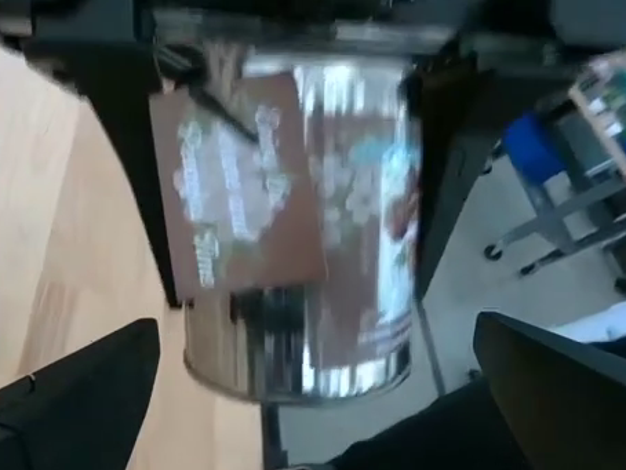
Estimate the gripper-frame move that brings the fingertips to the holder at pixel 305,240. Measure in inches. 0.1 to the left, 0.8 up, 0.4 forward
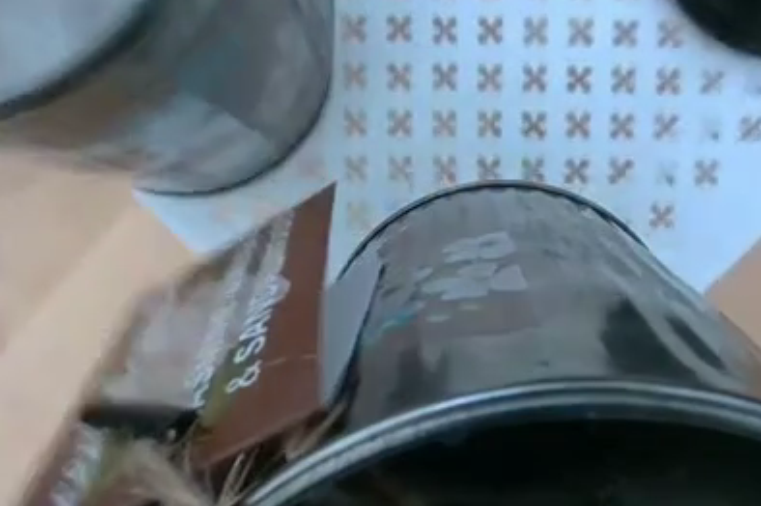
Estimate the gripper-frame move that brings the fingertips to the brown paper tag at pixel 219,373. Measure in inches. 1.4 to the left, 1.1 up, 1.2 back
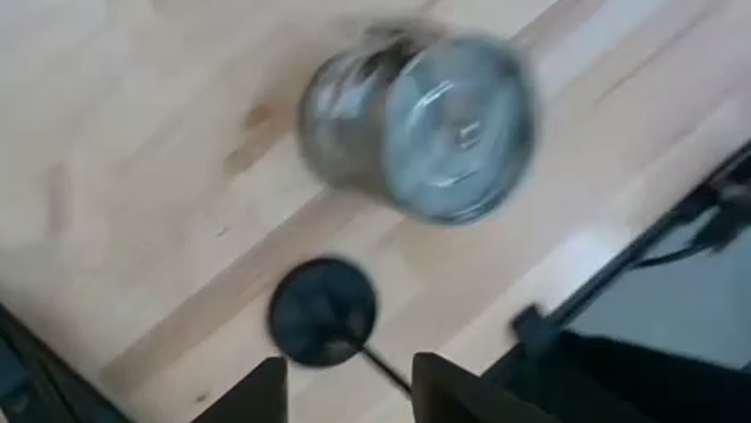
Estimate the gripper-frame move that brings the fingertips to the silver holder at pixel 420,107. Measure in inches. 1.4 to the right, 1.8 up, 4.7 forward
